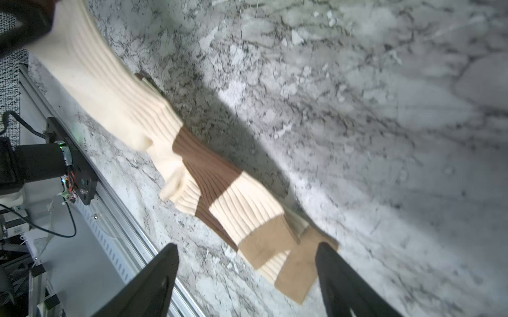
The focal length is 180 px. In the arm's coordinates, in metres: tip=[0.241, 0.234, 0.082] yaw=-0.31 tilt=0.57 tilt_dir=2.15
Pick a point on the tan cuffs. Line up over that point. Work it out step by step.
Tan cuffs: at (291, 263)
Going straight down, the gripper lands at: (280, 211)
Gap right in the picture: about 0.009 m
Gap up in the picture: about -0.048 m
Picture right, in the arm's axes = (cos(yaw), sin(yaw)) = (cos(-0.31), sin(-0.31)) = (0.952, -0.305)
Picture up, in the arm's axes = (-sin(yaw), cos(yaw)) = (0.305, 0.952)
Move = gap right * picture right + gap up * picture up = 0.009 * (0.952, -0.305) + (-0.048) * (0.305, 0.952) = (-0.006, -0.048) m
Target = tip + move = (0.241, 0.234) + (-0.006, -0.048) = (0.235, 0.186) m
Distance to move = sqrt((-0.006)^2 + (-0.048)^2) = 0.048 m
Lined up before the move (within 0.02 m)? 0.048 >= 0.02, so no
